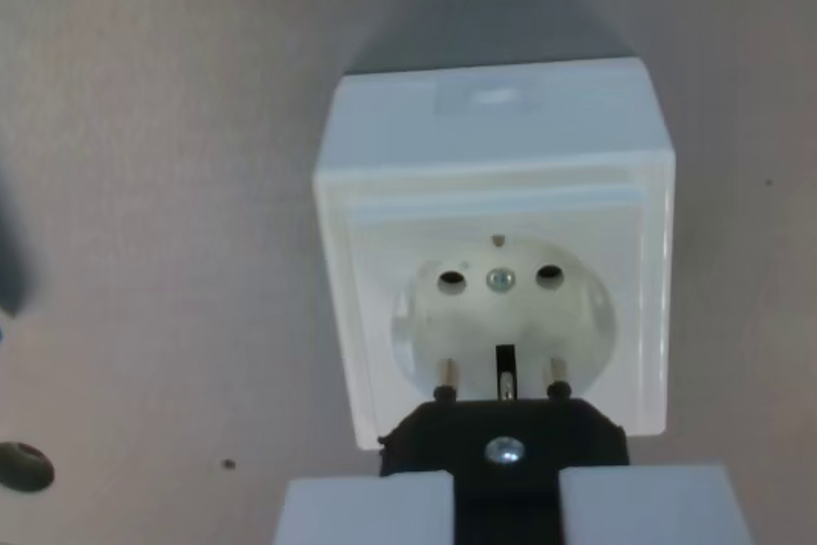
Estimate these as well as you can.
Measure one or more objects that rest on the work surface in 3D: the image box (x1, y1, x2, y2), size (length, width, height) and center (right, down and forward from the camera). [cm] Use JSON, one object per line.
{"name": "white power socket", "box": [314, 58, 675, 449], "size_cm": [5.9, 5.8, 5.1], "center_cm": [1.8, -0.6, 18.3]}

